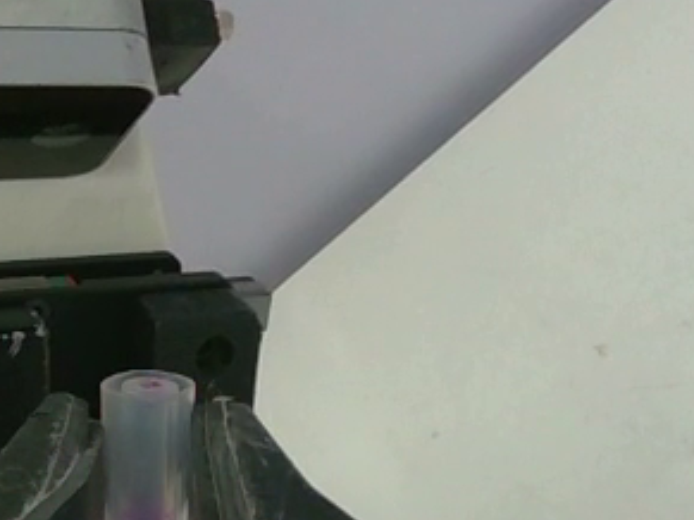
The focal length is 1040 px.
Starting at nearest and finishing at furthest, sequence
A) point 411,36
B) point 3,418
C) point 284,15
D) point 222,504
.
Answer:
point 222,504 < point 3,418 < point 284,15 < point 411,36

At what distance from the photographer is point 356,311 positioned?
685 millimetres

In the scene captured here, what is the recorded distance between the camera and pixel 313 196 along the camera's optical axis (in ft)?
2.45

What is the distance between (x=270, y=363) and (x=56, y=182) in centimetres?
51.3

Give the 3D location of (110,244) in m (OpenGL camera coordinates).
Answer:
(-0.047, 0.003, -0.201)

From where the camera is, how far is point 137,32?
0.16 metres

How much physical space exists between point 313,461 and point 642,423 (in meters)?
0.19

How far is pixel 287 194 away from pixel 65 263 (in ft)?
1.79

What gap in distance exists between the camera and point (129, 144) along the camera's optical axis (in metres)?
0.20

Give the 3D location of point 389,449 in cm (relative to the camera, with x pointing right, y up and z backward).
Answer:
(2.2, -10.8, -59.7)

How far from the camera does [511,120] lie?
0.72 metres

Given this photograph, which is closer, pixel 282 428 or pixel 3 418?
pixel 3 418

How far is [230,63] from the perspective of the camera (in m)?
0.67

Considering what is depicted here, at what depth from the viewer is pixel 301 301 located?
2.372ft

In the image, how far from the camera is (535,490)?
1.743 ft

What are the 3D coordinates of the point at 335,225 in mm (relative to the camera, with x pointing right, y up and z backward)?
(-11, 25, -764)

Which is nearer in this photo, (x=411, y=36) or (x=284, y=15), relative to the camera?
(x=284, y=15)

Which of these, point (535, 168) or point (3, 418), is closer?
point (3, 418)

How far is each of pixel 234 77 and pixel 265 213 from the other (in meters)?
0.10

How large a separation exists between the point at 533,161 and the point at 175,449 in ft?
1.86

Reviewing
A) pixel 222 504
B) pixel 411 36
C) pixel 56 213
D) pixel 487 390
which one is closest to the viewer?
pixel 222 504

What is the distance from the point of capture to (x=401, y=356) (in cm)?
63.9

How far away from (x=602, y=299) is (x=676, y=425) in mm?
94
